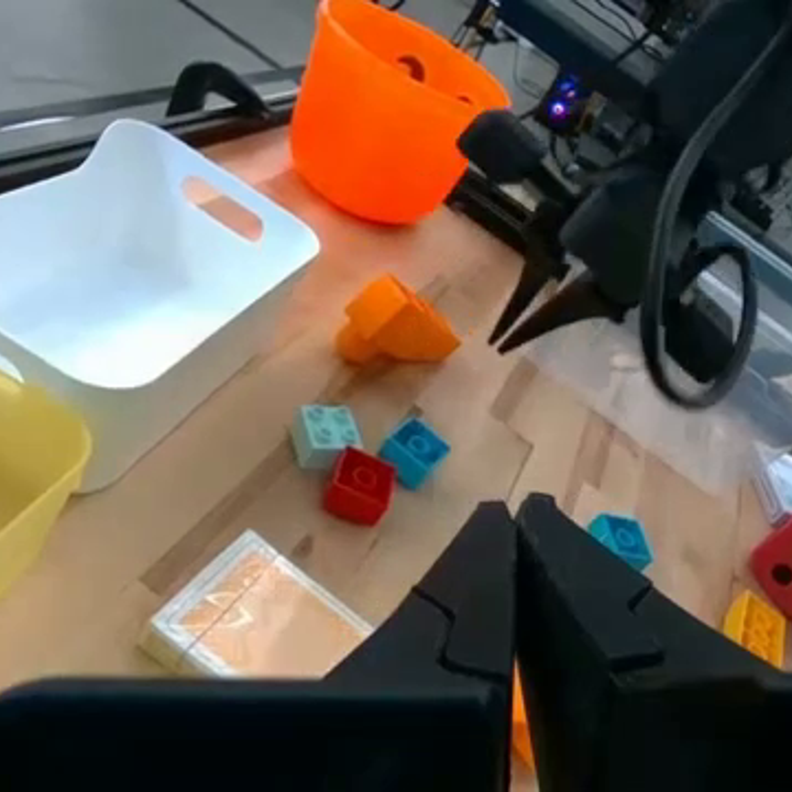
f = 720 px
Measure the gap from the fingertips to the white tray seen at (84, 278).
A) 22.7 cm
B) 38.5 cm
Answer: B) 38.5 cm
